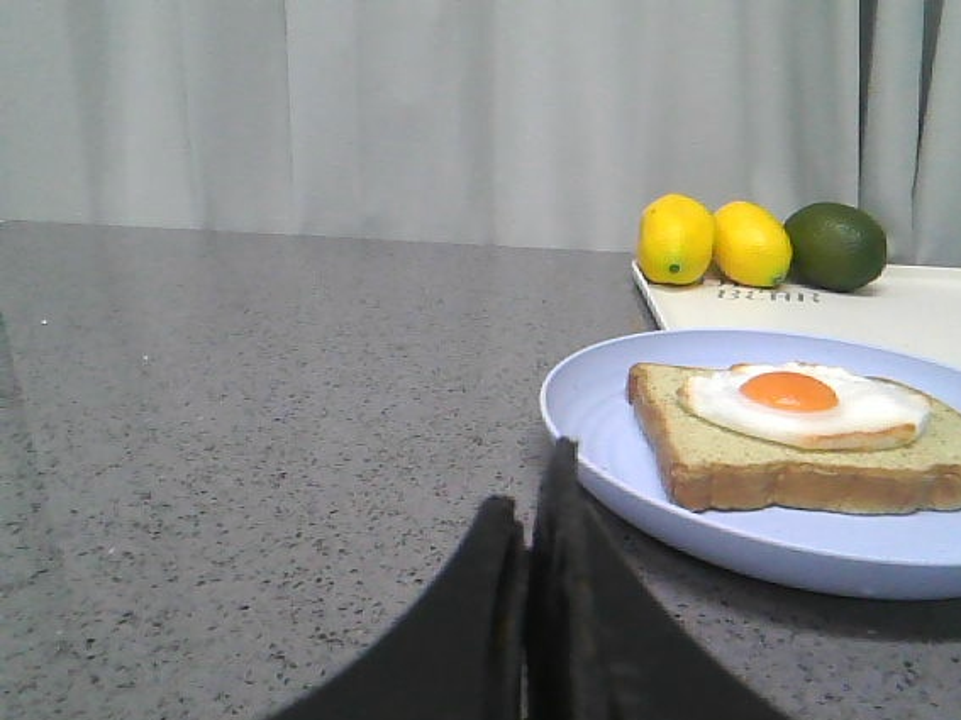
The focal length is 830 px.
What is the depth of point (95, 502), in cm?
31.3
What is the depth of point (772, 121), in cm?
75.1
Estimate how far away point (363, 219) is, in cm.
76.8
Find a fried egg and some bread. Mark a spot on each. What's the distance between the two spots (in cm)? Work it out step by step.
Fried egg: pixel (800, 405), depth ≈ 34.1 cm
Bread: pixel (714, 466), depth ≈ 31.3 cm
Gap across the image ≈ 4.7 cm
Depth gap = 34.1 - 31.3 = 2.8 cm
Distance = sqrt(gap across the image^2 + depth gap^2) = sqrt(4.7^2 + 2.8^2) = 5.5 cm
